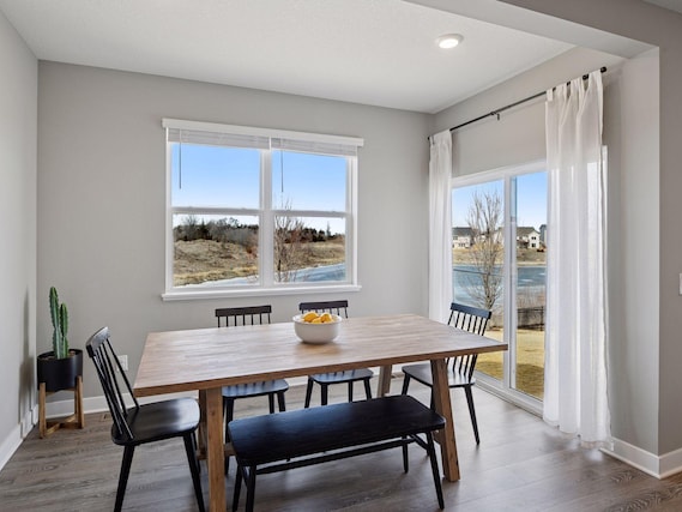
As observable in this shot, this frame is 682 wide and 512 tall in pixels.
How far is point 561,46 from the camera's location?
9.68 ft

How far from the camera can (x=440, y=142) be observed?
4206mm

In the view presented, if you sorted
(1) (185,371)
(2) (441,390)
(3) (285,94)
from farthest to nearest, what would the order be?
(3) (285,94) > (2) (441,390) > (1) (185,371)

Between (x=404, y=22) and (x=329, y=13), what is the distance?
1.59 ft

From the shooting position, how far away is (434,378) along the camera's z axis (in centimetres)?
245

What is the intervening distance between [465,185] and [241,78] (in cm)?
228

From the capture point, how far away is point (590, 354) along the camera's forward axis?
2715mm

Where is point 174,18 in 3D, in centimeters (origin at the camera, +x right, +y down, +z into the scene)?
(-102, -146, 254)

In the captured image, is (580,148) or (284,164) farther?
(284,164)

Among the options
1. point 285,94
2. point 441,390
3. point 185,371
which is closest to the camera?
point 185,371

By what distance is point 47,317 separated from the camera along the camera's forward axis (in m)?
3.13

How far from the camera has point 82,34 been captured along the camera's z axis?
2699mm

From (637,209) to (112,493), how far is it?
3.35 meters

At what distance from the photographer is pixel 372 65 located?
10.7ft

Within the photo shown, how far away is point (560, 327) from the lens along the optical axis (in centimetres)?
290

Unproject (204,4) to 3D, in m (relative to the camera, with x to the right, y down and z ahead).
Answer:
(-0.79, -1.45, 2.39)

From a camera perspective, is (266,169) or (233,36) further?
(266,169)

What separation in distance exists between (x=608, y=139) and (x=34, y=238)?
13.1 ft

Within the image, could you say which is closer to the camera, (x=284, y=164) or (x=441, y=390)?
(x=441, y=390)

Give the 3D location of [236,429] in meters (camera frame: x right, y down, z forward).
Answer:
(-0.52, 0.86, 2.06)

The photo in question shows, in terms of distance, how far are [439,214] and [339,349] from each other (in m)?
2.37

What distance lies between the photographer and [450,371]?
3.02 metres

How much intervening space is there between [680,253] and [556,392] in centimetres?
119
